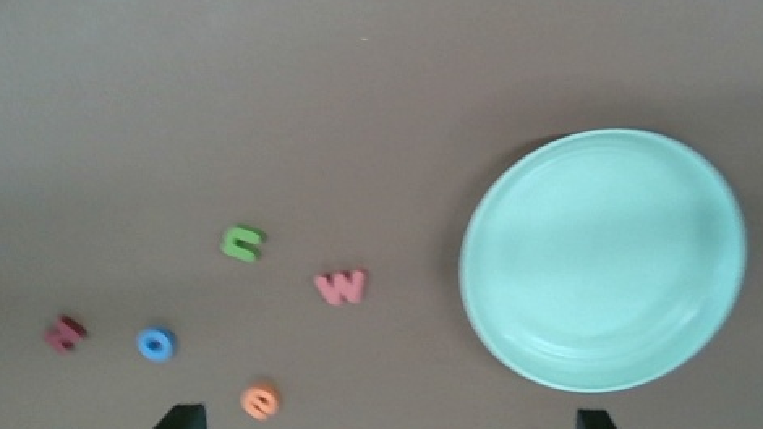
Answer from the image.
Grasp planning: width of the blue plate at (x=605, y=248)? [millimetres]
199
